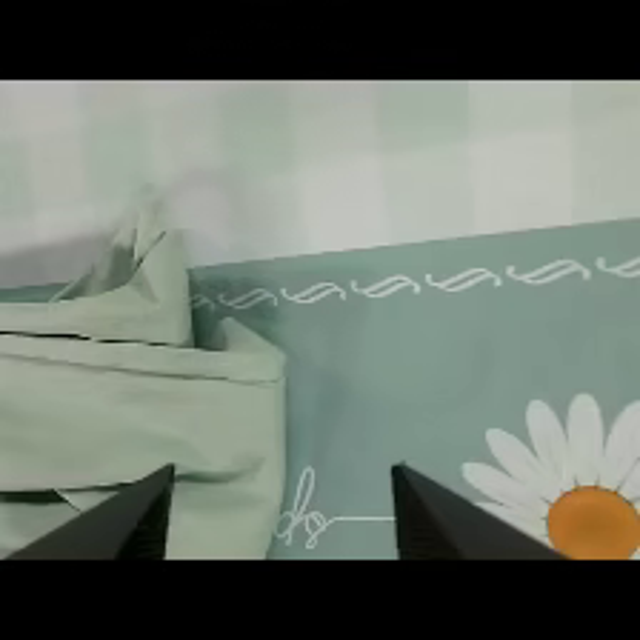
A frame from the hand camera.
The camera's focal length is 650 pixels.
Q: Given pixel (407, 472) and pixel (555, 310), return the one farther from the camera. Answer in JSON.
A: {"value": "pixel (555, 310)"}
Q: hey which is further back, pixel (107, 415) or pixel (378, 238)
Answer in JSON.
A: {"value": "pixel (107, 415)"}
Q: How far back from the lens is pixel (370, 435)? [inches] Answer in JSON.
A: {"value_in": 13.0}
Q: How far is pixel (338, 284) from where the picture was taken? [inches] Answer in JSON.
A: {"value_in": 12.6}
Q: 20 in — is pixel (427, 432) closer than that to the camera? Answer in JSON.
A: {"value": true}
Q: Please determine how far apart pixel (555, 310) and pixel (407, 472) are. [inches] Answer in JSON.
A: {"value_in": 5.7}
